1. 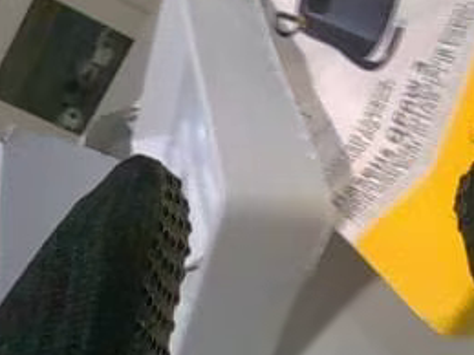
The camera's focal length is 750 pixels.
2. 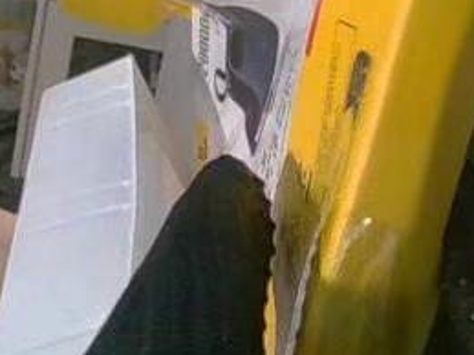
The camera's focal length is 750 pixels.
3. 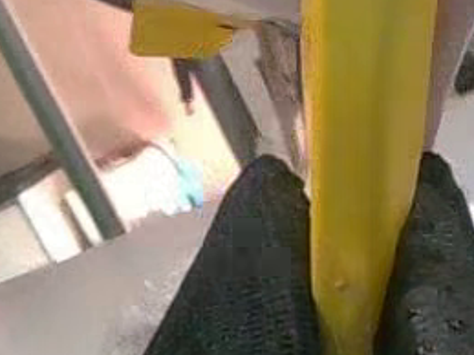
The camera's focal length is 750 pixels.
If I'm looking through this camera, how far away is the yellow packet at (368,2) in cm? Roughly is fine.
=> 7 cm
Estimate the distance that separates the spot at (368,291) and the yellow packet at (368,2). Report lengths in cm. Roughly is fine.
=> 3 cm
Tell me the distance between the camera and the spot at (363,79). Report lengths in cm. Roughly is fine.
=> 7 cm
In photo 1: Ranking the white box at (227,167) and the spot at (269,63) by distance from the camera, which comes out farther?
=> The spot at (269,63)
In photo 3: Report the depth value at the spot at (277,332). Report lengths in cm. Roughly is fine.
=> 6 cm
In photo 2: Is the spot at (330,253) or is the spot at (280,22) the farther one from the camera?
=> The spot at (280,22)
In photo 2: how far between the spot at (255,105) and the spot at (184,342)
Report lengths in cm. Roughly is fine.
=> 12 cm
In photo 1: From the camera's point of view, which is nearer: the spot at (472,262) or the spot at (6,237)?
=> The spot at (472,262)
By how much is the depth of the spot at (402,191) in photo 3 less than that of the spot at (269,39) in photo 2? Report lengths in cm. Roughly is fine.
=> 10 cm
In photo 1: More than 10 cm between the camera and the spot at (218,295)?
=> Yes
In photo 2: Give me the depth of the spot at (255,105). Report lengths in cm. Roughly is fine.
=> 18 cm
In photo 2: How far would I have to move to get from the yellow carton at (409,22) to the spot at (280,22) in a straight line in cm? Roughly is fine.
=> 9 cm
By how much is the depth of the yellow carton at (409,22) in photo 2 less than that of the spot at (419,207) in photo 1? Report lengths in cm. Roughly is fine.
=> 12 cm
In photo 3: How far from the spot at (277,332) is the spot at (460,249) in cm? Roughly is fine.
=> 2 cm
